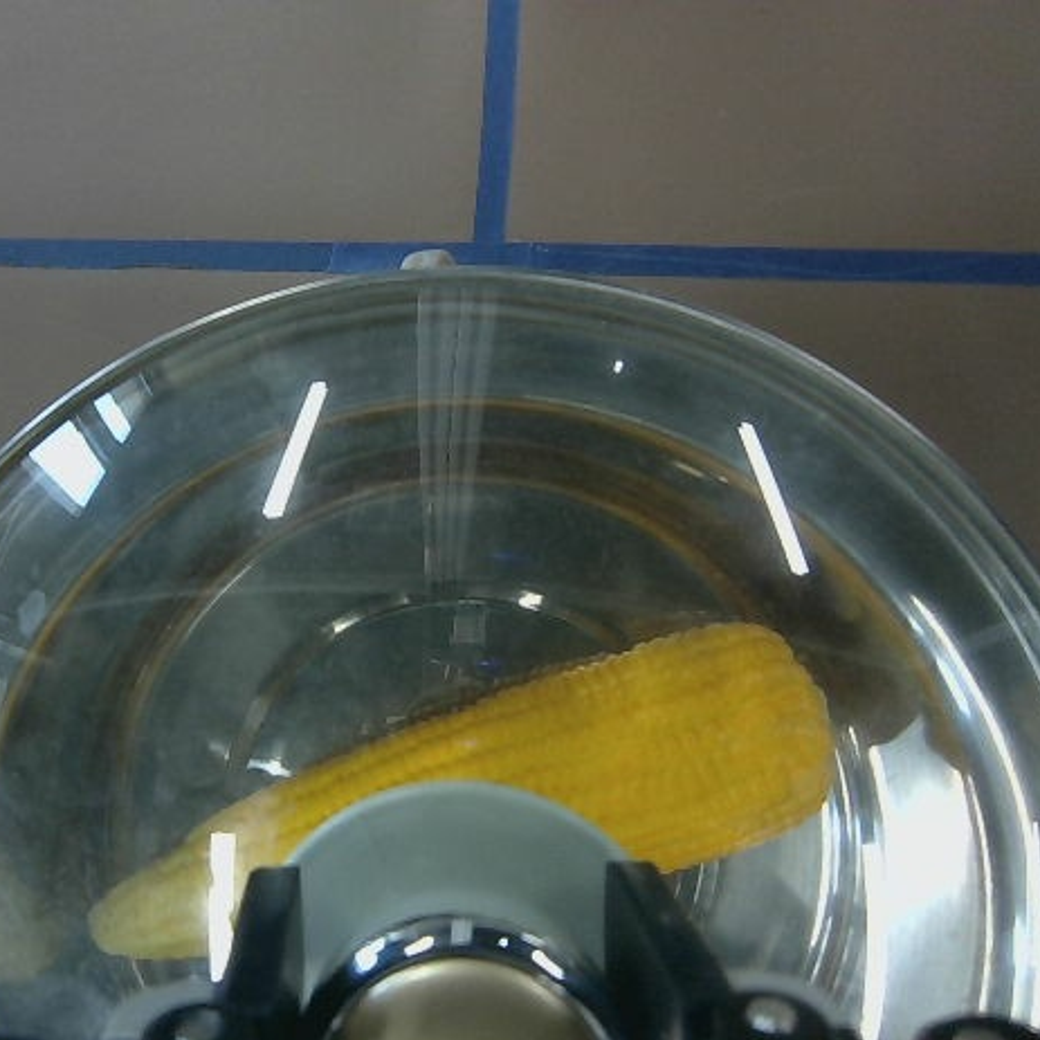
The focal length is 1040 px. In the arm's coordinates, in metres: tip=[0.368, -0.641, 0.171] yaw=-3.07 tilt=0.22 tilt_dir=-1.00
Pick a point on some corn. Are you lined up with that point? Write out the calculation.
Corn: at (594, 740)
Going straight down, the gripper lands at: (452, 922)
Error right in the picture ≈ 0.030 m
Error up in the picture ≈ 0.021 m
Picture right, in the arm's axes = (cos(yaw), sin(yaw)) = (cos(-3.07), sin(-3.07)) = (-0.997, -0.072)
Picture up, in the arm's axes = (-sin(yaw), cos(yaw)) = (0.072, -0.997)
Move = error right × picture right + error up × picture up = 0.030 × (-0.997, -0.072) + 0.021 × (0.072, -0.997) = (-0.028, -0.023) m
New position = tip + move = (0.368, -0.641) + (-0.028, -0.023) = (0.340, -0.664) m
Distance to move = √((-0.028)² + (-0.023)²) = 0.036 m
Lined up (within 0.02 m)? 0.036 ≥ 0.02, so no
